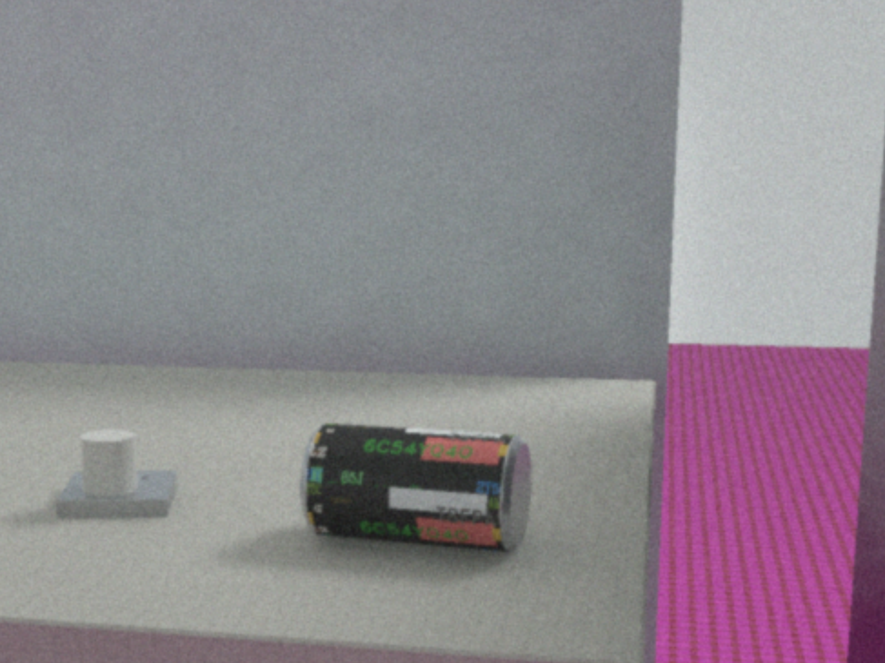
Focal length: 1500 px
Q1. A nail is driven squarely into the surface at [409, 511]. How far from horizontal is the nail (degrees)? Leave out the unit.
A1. 10

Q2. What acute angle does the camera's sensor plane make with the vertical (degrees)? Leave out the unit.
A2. 9

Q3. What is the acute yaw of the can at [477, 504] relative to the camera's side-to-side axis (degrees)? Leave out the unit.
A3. 15

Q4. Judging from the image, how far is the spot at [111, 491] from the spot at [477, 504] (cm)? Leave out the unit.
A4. 24

